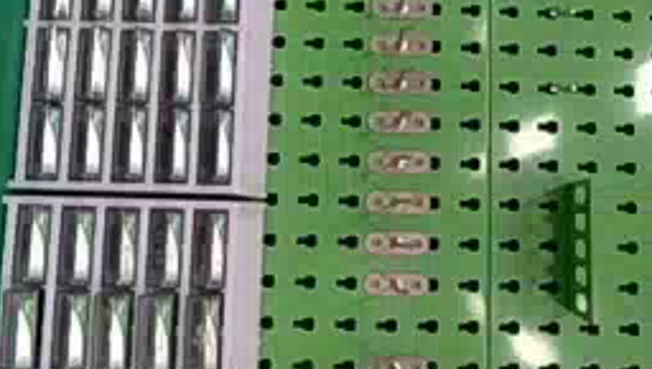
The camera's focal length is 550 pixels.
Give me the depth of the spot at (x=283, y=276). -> 0.682m
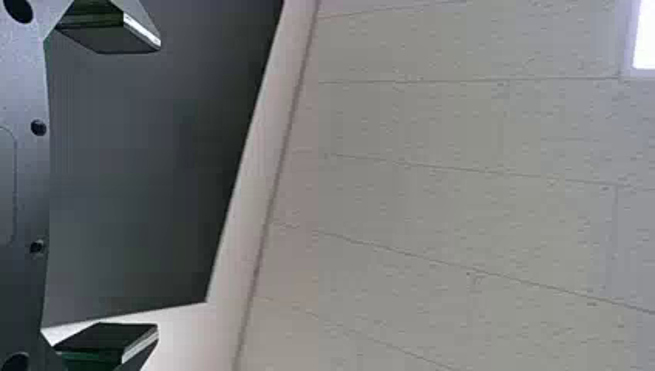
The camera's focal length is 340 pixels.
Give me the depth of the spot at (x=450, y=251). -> 1.019m
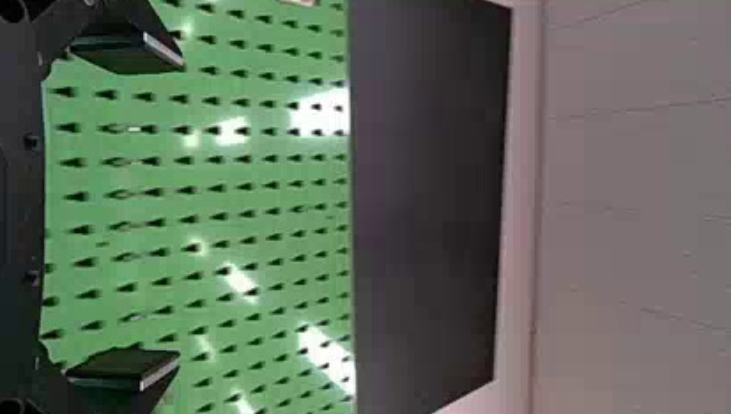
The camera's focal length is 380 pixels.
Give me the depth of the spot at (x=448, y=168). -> 1.057m
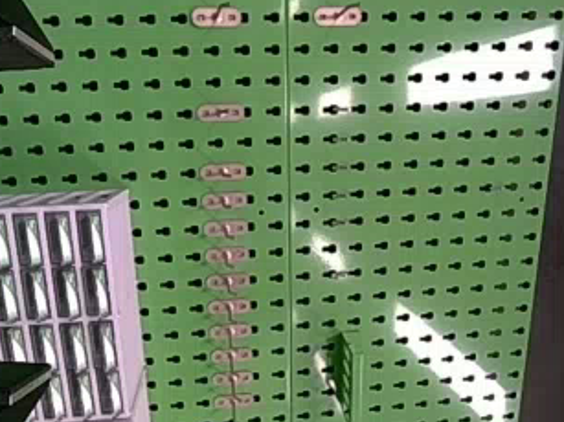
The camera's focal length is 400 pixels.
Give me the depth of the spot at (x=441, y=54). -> 0.709m
